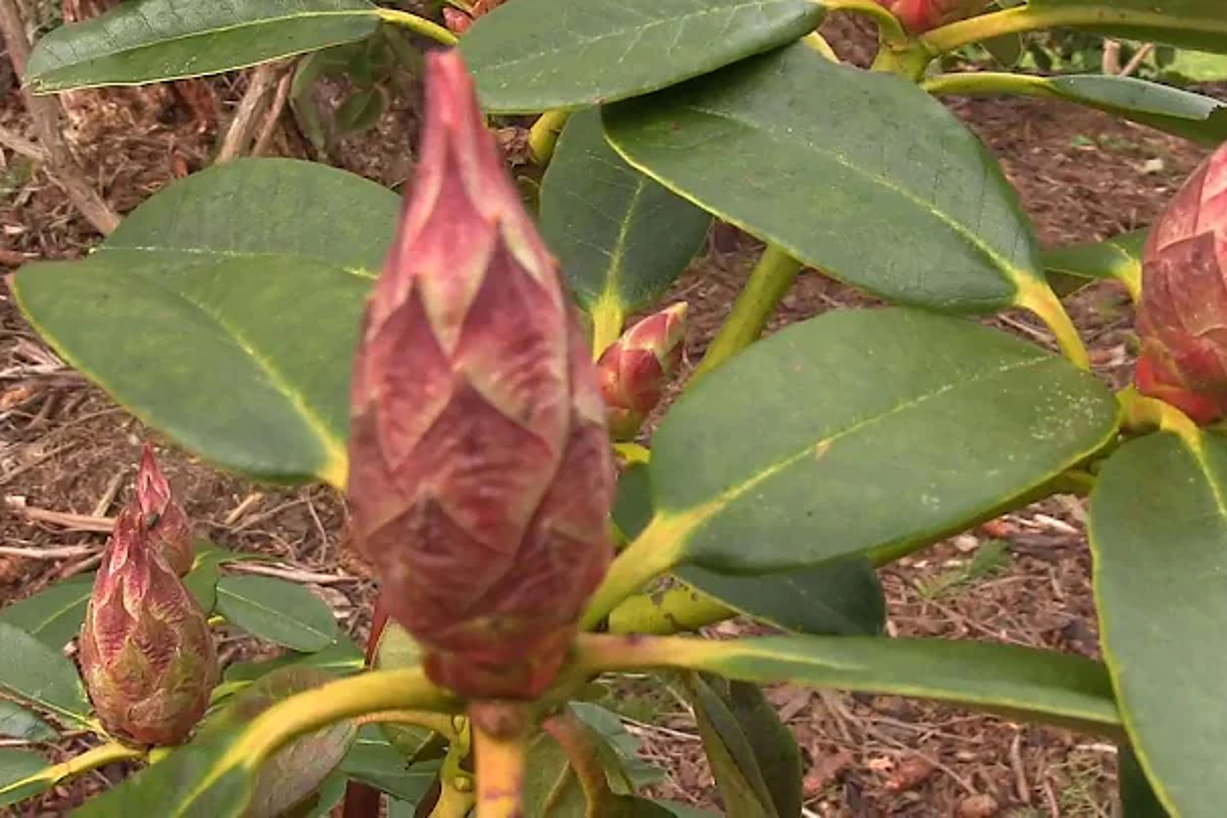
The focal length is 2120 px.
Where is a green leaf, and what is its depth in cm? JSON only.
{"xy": [873, 424], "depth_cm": 25.2}
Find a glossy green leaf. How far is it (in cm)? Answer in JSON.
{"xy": [918, 673], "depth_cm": 23.0}
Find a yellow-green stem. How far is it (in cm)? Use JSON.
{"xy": [752, 308], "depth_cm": 33.8}
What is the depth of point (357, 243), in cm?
29.8
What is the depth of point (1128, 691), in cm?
22.8
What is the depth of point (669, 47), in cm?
29.5
